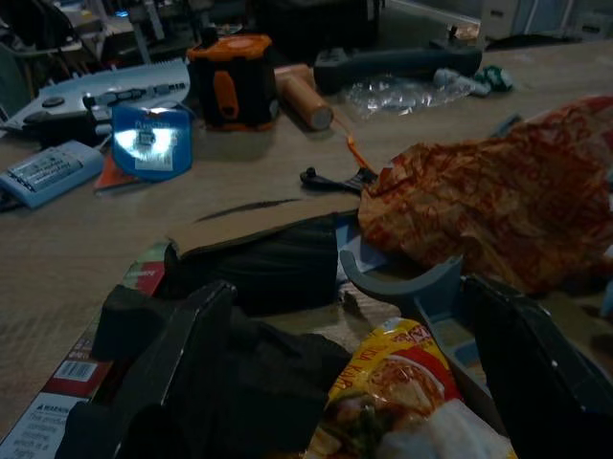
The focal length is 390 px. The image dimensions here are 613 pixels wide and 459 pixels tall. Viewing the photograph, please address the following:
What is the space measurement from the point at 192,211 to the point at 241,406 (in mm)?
242

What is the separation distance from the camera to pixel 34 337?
0.246 meters

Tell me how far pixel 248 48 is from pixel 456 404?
0.372 m

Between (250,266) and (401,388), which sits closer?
(401,388)

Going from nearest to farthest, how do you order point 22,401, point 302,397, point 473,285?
1. point 473,285
2. point 302,397
3. point 22,401

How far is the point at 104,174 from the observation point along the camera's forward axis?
0.383 meters

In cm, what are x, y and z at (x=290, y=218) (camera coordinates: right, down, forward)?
(-1.4, -0.9, 26.7)

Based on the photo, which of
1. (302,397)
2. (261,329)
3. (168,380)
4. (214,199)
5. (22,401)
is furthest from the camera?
(214,199)

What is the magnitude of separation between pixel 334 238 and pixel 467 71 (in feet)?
1.185

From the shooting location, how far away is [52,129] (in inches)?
16.34

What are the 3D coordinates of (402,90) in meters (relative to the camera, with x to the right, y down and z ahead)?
(0.108, -0.168, 0.470)

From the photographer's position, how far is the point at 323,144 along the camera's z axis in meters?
0.406

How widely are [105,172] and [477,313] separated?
382 millimetres

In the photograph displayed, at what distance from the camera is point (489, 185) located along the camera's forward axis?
0.229 m

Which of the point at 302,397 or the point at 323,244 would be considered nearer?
the point at 302,397

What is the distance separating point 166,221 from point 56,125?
0.658ft

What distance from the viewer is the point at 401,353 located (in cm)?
16.6

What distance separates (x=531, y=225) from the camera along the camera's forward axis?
0.223 metres

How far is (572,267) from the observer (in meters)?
0.208

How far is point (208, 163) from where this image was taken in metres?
0.397

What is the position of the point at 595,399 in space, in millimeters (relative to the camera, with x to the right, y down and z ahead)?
(44, 26, 62)

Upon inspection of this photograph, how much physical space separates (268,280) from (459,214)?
0.117 m

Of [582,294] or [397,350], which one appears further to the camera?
[582,294]
